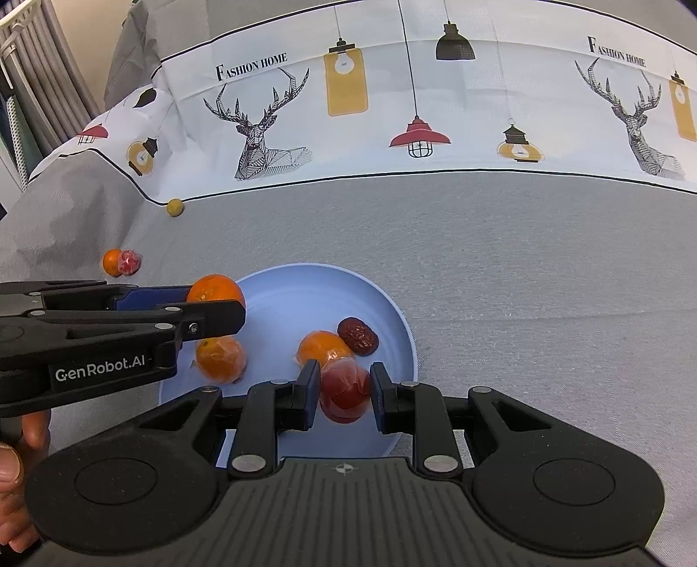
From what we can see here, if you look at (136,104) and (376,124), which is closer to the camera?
(376,124)

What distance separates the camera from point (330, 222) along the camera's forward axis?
0.342 meters

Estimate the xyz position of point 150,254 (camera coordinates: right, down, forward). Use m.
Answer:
(-0.264, -0.051, 0.382)

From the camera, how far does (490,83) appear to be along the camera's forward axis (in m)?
0.355

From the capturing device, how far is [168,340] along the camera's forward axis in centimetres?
10.4

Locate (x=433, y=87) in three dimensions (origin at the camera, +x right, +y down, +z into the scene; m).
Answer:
(0.123, -0.287, 0.380)

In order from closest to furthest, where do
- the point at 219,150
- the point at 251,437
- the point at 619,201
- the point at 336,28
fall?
the point at 251,437 → the point at 619,201 → the point at 336,28 → the point at 219,150

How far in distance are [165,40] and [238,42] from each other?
0.503 feet

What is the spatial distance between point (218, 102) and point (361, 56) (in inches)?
9.93

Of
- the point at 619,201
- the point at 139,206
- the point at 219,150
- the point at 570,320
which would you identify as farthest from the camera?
the point at 219,150

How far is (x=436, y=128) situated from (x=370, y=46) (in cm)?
16.4

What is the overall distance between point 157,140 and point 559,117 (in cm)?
64.3

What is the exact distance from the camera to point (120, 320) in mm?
103

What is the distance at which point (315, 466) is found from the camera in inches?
2.25

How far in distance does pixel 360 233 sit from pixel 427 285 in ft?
0.303

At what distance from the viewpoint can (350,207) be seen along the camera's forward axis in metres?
0.350

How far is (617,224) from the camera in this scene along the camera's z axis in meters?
0.256

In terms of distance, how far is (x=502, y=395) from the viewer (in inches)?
3.31

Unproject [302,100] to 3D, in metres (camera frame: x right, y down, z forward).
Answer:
(-0.065, -0.291, 0.432)

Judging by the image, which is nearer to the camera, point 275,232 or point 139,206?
point 275,232

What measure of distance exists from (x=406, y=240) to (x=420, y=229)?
0.019m

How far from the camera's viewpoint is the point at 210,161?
1.592 ft

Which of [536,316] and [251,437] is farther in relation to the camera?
[536,316]
